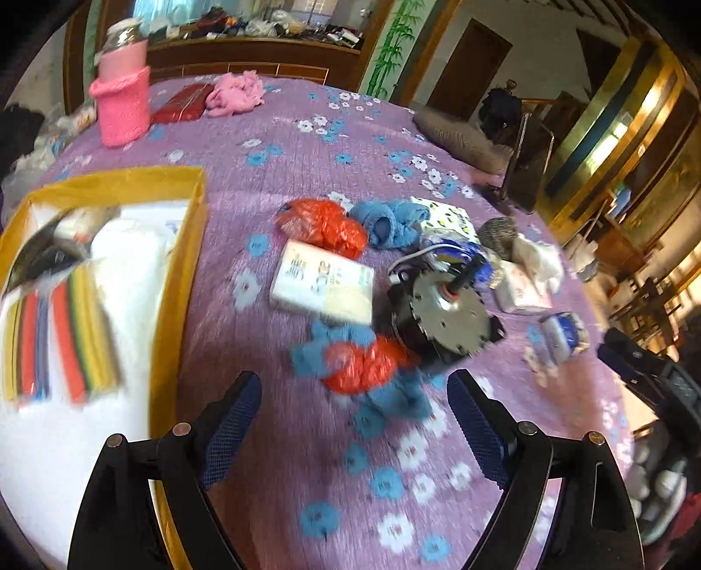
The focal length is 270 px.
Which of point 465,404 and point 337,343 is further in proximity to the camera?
point 337,343

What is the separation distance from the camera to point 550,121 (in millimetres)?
1961

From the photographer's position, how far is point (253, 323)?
0.17 metres

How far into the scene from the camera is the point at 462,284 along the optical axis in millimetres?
154

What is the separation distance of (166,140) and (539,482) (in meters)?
0.43

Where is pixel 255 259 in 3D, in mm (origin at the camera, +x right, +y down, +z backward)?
(-73, -30, -190)

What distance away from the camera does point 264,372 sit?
0.15 m

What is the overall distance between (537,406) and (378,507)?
0.586ft

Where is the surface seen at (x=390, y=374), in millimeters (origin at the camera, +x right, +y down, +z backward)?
(21, 45, -157)

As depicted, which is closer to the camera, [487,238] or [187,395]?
[187,395]

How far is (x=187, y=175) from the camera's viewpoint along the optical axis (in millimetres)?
166

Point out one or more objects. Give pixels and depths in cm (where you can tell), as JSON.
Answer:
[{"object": "yellow box", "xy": [193, 246], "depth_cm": 16.0}, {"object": "metal motor", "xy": [446, 316], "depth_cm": 15.5}, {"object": "purple flowered table", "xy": [307, 474], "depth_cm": 12.8}, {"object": "striped sponge packs", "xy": [83, 333]}]

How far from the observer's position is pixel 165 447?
0.186ft

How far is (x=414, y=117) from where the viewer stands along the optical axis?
1.626 feet

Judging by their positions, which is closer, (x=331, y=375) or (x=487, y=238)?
(x=331, y=375)

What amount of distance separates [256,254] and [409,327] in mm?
123

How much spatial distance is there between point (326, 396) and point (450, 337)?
0.270 feet

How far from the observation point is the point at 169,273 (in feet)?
0.39
